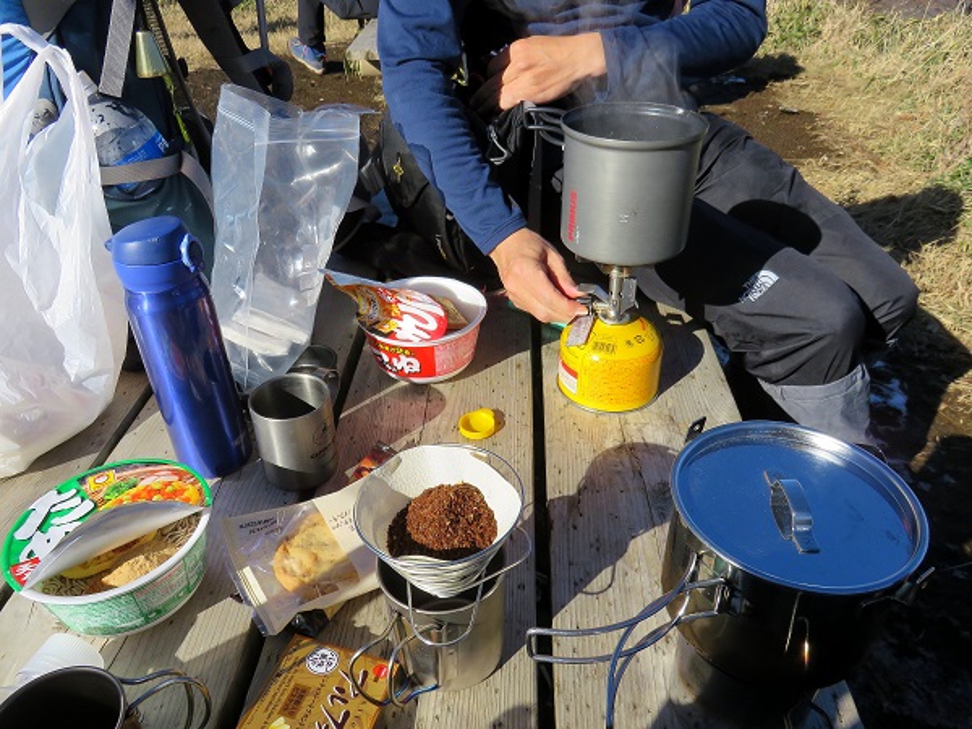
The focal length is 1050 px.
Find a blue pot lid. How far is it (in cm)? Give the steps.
Position in the image: (799, 509)
Edges: (673, 467), (925, 551)
Span in the image = √((925 − 673)² + (551 − 467)²) = 266 px
Actual span ≈ 17.9 cm
Distance from the camera = focal length × actual span / span in the image = 1050 × 17.9 / 266 = 70.7 cm
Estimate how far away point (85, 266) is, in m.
0.944
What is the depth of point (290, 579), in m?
0.782
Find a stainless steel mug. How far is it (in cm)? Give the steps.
Position in the image: (441, 634)
Edges: (358, 689), (503, 592)
Span in the image = √((503 − 358)² + (689 − 592)²) = 174 px
Actual span ≈ 11.8 cm
Distance from the camera = focal length × actual span / span in the image = 1050 × 11.8 / 174 = 71.2 cm
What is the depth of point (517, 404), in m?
1.037
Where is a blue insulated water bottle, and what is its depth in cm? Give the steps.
Position in the image: (180, 342)
Edges: (141, 222), (222, 475)
Span in the image = √((222 − 141)² + (475 − 222)²) = 266 px
Actual span ≈ 21.7 cm
Distance from the camera = focal length × actual span / span in the image = 1050 × 21.7 / 266 = 85.7 cm
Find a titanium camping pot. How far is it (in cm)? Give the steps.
Position in the image: (778, 554)
Edges: (535, 658), (908, 486)
Span in the image = √((908 − 535)² + (658 − 486)²) = 411 px
Actual span ≈ 26.7 cm
Distance from the camera = focal length × actual span / span in the image = 1050 × 26.7 / 411 = 68.2 cm
